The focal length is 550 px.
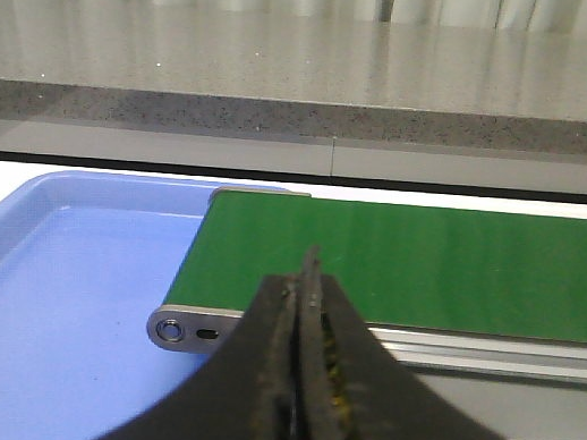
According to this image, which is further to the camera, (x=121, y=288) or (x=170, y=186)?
(x=170, y=186)

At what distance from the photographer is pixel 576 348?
301 mm

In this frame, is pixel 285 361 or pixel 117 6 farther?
pixel 117 6

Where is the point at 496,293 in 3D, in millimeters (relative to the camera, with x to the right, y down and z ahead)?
(123, 44, 340)

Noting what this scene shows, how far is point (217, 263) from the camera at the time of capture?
0.353m

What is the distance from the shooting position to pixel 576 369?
0.998 ft

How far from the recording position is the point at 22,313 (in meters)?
0.401

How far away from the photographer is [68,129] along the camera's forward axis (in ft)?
2.036

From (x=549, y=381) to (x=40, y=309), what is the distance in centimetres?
33.8

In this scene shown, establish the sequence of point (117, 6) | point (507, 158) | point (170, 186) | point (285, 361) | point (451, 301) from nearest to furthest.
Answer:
point (285, 361) → point (451, 301) → point (170, 186) → point (507, 158) → point (117, 6)

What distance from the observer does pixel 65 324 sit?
39.2cm

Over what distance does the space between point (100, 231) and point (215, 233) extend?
6.62 inches

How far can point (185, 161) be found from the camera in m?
0.635

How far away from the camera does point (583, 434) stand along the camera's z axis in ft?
1.090

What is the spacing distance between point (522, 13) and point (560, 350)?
99.2 cm

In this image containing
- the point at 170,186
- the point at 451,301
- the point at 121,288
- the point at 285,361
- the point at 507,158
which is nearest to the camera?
the point at 285,361

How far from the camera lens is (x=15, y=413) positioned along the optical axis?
32.6 centimetres

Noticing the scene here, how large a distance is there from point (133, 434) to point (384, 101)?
56.2 cm

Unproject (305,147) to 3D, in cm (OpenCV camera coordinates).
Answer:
(1.3, -8.0, 61.7)

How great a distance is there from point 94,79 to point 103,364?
360mm

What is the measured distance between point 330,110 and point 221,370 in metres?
0.524

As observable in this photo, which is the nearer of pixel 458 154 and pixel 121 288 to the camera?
pixel 121 288

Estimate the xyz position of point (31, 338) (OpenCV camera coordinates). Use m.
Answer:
(-0.174, 0.078, 0.379)
